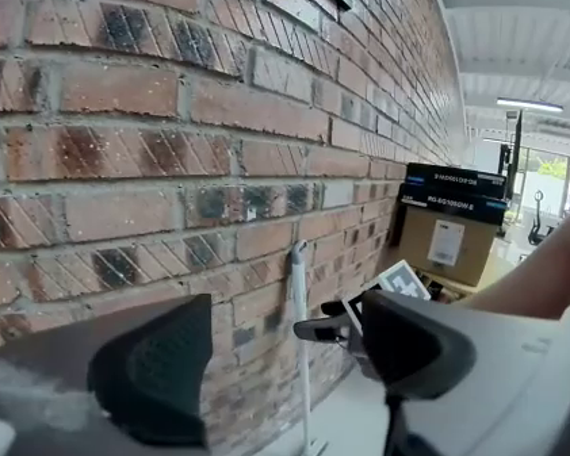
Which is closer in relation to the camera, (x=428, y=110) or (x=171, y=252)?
(x=171, y=252)

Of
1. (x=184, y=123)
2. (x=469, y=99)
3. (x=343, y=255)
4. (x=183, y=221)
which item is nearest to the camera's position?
(x=184, y=123)

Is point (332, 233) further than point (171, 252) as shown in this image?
Yes

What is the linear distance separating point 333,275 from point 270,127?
15.26 inches

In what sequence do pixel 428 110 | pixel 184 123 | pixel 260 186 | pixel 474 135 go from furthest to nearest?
pixel 474 135 > pixel 428 110 > pixel 260 186 > pixel 184 123

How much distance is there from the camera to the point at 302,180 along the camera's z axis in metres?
0.33

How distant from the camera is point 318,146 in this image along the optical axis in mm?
327

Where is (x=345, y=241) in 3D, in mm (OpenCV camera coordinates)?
(149, 35, 497)

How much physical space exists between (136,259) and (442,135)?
1740 millimetres

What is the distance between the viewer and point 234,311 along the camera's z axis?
0.32 meters

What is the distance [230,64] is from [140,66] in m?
0.10

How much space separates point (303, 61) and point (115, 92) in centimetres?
25.6

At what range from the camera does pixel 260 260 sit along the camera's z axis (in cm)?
32.0

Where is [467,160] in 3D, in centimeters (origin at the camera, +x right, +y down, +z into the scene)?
(444.3, -146.3, 378.3)

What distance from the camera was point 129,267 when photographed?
192mm

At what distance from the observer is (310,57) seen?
9.81 inches

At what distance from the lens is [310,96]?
27.8cm

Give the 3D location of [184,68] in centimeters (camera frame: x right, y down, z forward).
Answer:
(-10.4, -15.8, 15.6)

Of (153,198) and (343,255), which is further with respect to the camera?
(343,255)

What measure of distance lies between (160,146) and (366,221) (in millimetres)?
516

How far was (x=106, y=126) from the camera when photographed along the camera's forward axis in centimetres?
13.4

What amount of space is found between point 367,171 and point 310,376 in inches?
27.64

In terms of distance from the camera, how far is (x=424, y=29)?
0.57 m
